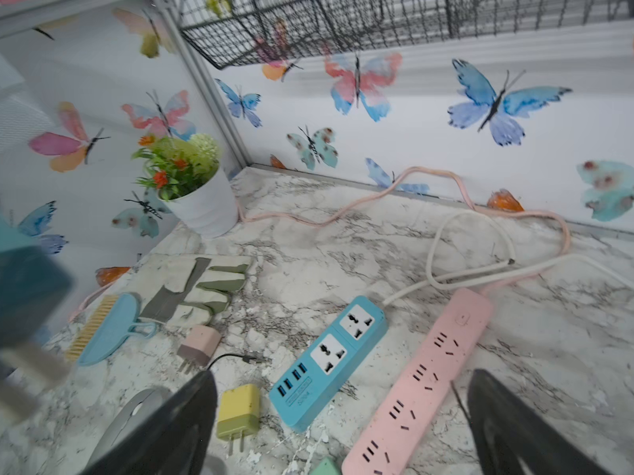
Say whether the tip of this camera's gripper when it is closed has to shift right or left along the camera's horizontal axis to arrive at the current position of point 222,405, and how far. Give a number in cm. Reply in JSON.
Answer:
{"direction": "left", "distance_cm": 11.6}

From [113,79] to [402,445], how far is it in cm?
74.9

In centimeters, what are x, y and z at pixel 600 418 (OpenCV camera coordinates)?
(26.3, 15.7, 23.0)

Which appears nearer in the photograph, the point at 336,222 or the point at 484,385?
the point at 484,385

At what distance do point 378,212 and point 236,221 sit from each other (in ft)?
1.00

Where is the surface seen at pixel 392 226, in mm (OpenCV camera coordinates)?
(133, -19, 458)

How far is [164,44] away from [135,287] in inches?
19.14

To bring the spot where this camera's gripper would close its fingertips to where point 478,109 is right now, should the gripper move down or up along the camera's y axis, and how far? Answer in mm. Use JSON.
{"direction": "up", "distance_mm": 220}

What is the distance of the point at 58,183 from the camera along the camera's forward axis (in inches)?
21.27

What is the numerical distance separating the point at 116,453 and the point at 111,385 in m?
0.46

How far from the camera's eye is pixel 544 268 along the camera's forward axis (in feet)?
1.08

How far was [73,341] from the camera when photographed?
496mm

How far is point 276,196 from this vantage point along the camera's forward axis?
0.62 m

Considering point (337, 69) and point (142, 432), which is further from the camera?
point (337, 69)

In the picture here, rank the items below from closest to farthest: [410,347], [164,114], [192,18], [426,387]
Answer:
[426,387] → [410,347] → [192,18] → [164,114]

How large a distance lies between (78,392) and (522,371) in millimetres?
602

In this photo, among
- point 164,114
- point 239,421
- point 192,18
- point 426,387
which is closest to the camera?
point 426,387

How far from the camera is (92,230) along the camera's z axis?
595mm

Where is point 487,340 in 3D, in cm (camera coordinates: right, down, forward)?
(20.0, 11.3, 30.0)

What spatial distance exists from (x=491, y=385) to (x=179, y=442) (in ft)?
0.31

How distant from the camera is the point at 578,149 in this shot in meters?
0.32

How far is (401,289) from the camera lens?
0.38m

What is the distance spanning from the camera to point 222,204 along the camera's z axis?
0.54 meters

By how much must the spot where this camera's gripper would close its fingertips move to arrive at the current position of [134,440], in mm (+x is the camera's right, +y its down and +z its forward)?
(-54, -2, -23)

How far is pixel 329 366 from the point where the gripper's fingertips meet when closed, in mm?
228

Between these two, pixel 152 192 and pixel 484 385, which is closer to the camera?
pixel 484 385

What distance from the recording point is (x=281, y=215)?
1.842ft
